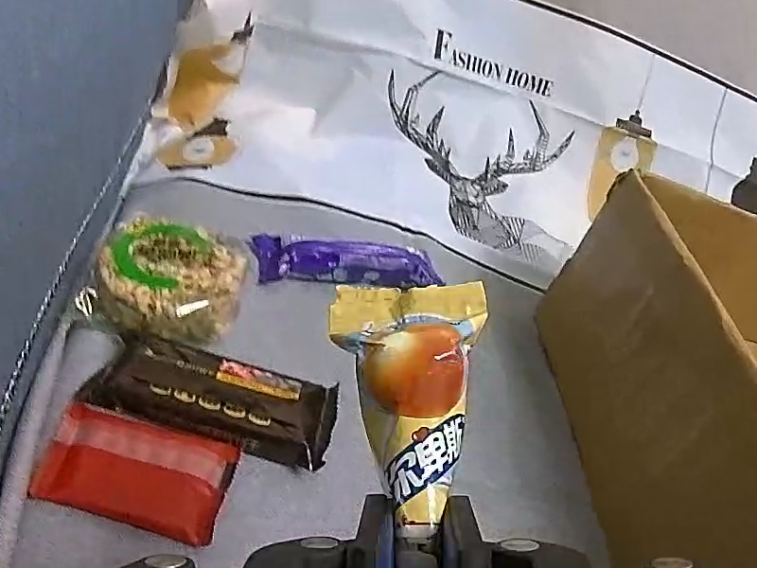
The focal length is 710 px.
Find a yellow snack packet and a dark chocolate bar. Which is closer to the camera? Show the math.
Yellow snack packet: at (412, 339), depth: about 13.6 cm
Dark chocolate bar: at (181, 386), depth: about 31.1 cm
Compare the depths: 13.6 < 31.1
Answer: yellow snack packet
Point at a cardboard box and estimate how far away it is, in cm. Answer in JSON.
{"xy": [722, 361], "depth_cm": 30.9}
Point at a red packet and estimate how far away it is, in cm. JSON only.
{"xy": [107, 463], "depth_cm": 27.5}
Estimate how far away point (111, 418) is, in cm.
29.2
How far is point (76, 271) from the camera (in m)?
0.339
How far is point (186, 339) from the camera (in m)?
0.349
